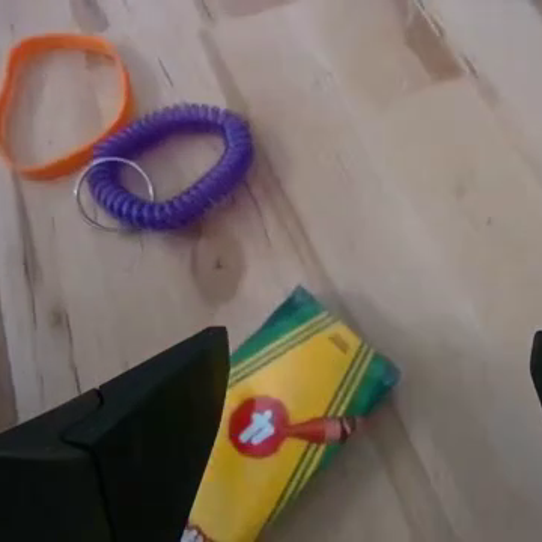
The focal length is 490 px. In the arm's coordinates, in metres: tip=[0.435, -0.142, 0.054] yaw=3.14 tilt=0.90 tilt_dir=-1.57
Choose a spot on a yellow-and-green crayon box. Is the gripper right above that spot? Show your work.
Yellow-and-green crayon box: at (289, 429)
Where the gripper would land: (377, 386)
Gap right in the picture ≈ -0.022 m
Gap up in the picture ≈ -0.011 m
Picture right, in the arm's axes = (cos(yaw), sin(yaw)) = (cos(3.14), sin(3.14)) = (-1.000, 0.002)
Picture up, in the arm's axes = (-sin(yaw), cos(yaw)) = (-0.002, -1.000)
Move = gap right × picture right + gap up × picture up = -0.022 × (-1.000, 0.002) + (-0.011) × (-0.002, -1.000) = (0.022, 0.011) m
New position = tip + move = (0.435, -0.142) + (0.022, 0.011) = (0.457, -0.131) m
Distance to move = √(0.022² + 0.011²) = 0.025 m
Lined up (within 0.02 m)? 0.025 ≥ 0.02, so no
